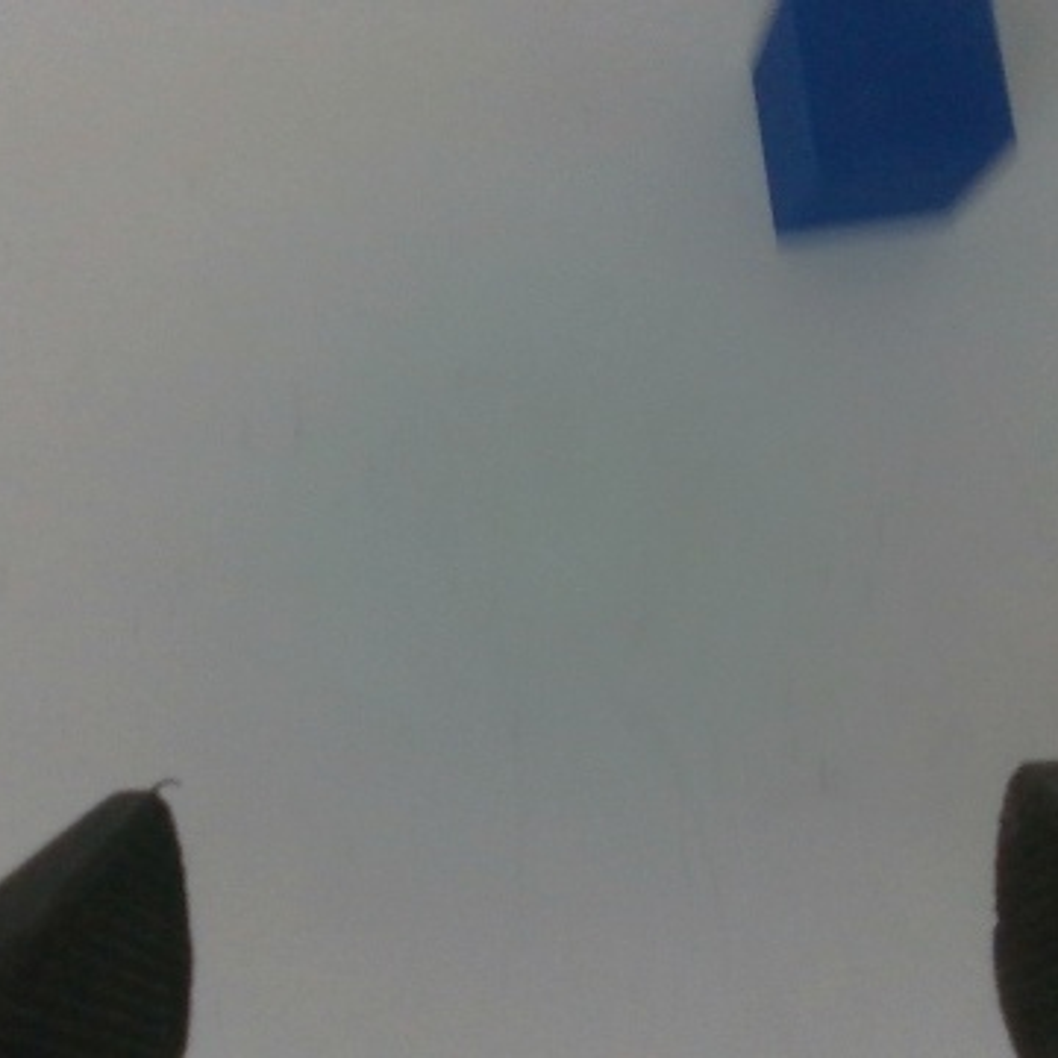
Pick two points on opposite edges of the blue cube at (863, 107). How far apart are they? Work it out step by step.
Real span ≈ 6.6 cm
Endpoints: (758, 120), (1006, 90)
Span in the image = √((1006 − 758)² + (120 − 90)²) = 250 px
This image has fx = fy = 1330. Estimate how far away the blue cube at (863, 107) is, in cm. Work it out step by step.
Depth = focal length × real span / span in the image = 1330 × 6.6 / 250 = 35.1 cm
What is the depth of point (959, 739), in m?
0.359
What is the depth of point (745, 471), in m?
0.364
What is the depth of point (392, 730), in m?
0.355
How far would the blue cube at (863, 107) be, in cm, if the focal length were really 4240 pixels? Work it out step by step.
Depth = focal length × real span / span in the image = 4240 × 6.6 / 250 = 111.9 cm
